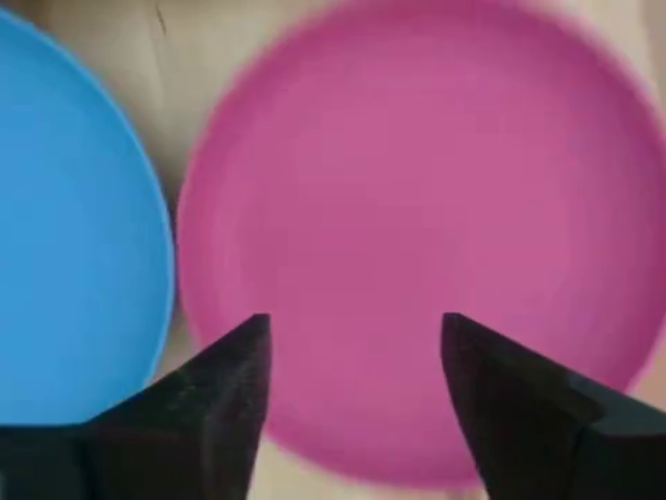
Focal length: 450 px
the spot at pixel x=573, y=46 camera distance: 0.17 m
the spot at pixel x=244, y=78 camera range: 0.16 m
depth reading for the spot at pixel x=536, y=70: 0.18 m
